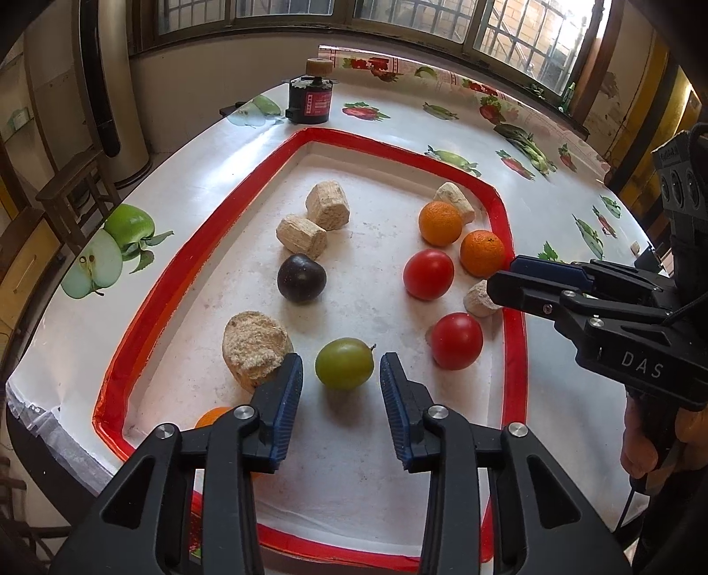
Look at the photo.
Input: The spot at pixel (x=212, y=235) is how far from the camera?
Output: 158 mm
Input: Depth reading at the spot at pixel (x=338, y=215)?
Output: 185 mm
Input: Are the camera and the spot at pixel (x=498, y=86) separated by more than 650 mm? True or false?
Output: true
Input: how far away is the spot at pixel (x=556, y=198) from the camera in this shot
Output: 326 mm
